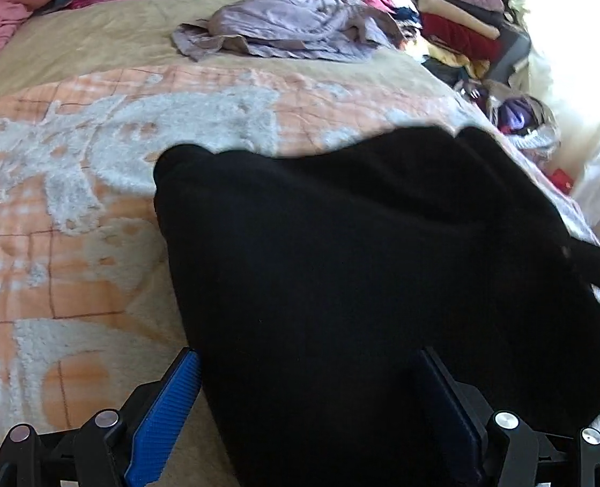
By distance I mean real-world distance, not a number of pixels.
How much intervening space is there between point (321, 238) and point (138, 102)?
0.291 metres

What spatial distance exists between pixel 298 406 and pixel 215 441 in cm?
5.8

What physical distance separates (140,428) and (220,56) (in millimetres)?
538

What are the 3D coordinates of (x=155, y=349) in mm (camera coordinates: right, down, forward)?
(-76, 54, 155)

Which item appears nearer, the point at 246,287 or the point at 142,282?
the point at 246,287

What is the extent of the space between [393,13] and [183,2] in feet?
2.904

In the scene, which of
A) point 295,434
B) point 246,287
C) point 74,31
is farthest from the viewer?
point 74,31

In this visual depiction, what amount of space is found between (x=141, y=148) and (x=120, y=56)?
346 mm

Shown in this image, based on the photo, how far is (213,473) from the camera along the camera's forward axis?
0.121 m

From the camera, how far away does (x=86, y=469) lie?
0.047 metres

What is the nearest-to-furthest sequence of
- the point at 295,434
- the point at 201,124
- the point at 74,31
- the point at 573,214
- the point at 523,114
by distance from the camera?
the point at 295,434 → the point at 201,124 → the point at 573,214 → the point at 74,31 → the point at 523,114

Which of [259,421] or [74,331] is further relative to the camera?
[74,331]

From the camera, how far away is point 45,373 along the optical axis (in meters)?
0.128

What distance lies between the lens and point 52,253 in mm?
175

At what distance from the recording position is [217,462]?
0.411ft

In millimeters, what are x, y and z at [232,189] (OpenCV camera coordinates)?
(-38, -31, 183)

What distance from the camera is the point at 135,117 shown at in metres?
0.295

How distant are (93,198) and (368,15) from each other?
2.257 feet

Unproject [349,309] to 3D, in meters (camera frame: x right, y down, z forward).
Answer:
(0.021, 0.028, 0.137)

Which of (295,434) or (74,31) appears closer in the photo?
(295,434)

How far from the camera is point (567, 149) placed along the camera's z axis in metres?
1.182

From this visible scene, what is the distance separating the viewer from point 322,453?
0.098 m

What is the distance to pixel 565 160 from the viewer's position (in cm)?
120.3
